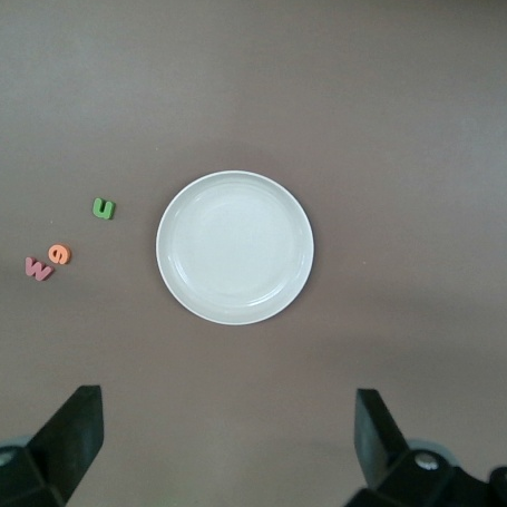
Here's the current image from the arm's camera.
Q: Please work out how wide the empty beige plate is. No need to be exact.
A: 20 cm
